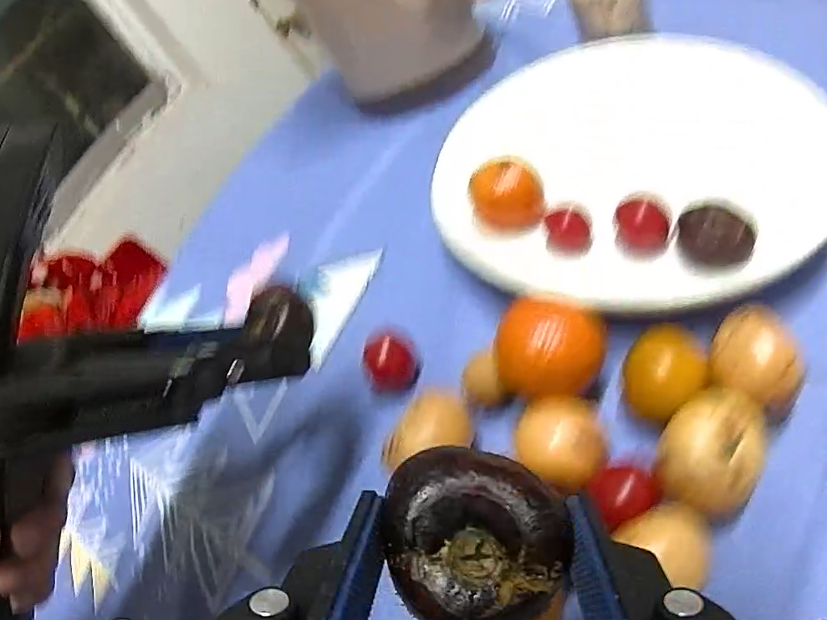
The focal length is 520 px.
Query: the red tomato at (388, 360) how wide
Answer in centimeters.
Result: It measures about 3.0 cm.
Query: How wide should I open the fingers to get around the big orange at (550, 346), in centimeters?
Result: 4.7 cm, roughly.
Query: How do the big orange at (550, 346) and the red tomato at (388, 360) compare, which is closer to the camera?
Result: The big orange, I think.
